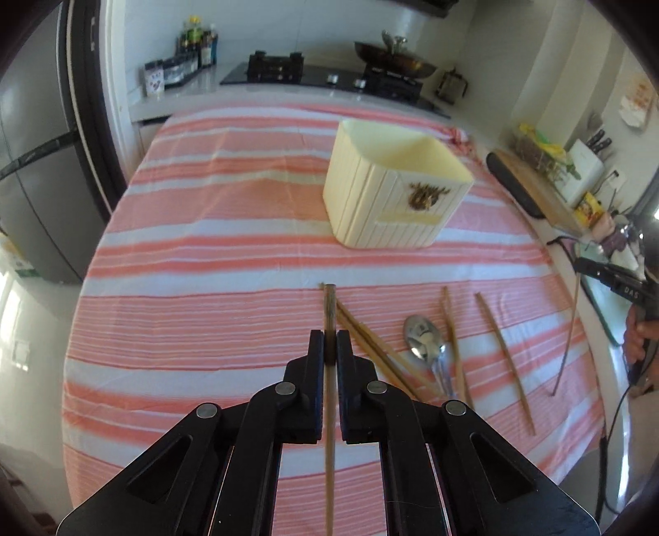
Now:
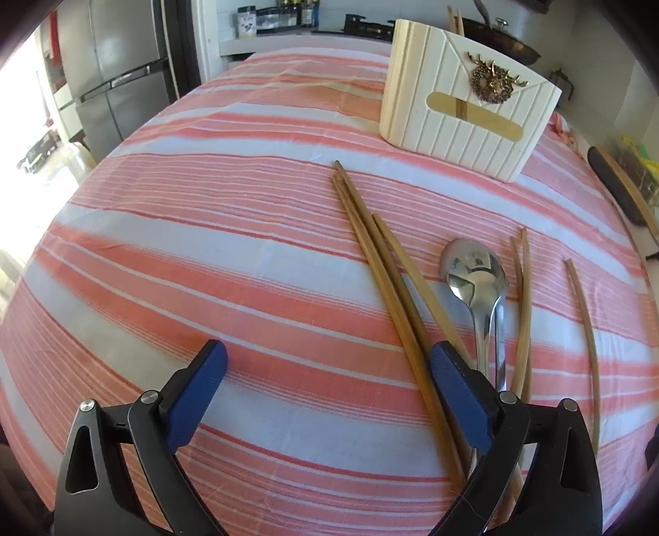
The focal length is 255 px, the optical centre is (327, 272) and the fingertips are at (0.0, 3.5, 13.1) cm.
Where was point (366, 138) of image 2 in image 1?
[328, 247]
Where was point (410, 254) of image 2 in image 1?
[385, 340]
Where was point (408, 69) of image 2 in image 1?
[365, 200]
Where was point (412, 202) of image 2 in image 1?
[378, 302]
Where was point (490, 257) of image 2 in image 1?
[429, 325]
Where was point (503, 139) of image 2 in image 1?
[427, 225]
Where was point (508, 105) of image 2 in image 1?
[433, 206]
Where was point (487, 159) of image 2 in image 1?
[415, 239]
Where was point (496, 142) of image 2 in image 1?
[422, 228]
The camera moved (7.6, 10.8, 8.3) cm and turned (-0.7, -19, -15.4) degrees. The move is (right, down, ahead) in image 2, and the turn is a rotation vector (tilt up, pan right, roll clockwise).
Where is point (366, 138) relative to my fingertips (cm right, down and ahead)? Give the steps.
Match in image 1: (328, 247)
Lens distortion: too large to triangulate
Estimated depth ~ 21.8 cm
Right of the camera ~ 3.7 cm
Down from the camera ~ -12.9 cm
Offset = (right, down, depth) - fingertips = (3.7, -12.9, 21.8) - (0.0, 3.5, 13.1) = (3.7, -16.4, 8.7) cm
Would closing now pinch that exact spot? no
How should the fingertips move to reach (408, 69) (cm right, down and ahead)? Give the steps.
Match in image 1: (365, 200)
Lens distortion: too large to triangulate
Estimated depth ~ 15.0 cm
Right of the camera ~ 6.6 cm
Down from the camera ~ -16.5 cm
Offset = (right, down, depth) - fingertips = (6.6, -16.5, 15.0) - (0.0, 3.5, 13.1) = (6.6, -20.0, 1.9) cm
Would closing now pinch that exact spot? no
